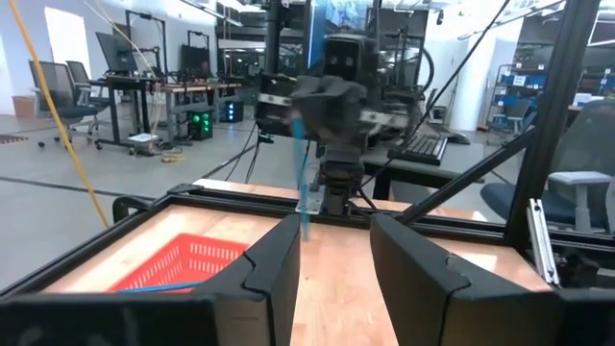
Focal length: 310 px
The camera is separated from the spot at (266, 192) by 76.8 cm.
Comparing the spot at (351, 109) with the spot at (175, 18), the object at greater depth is the spot at (175, 18).
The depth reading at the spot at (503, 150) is 56.6 cm.
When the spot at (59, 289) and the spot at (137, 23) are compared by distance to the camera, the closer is the spot at (59, 289).
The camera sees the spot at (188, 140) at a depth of 480.4 cm.
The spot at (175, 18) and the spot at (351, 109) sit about 553.8 cm from each other.
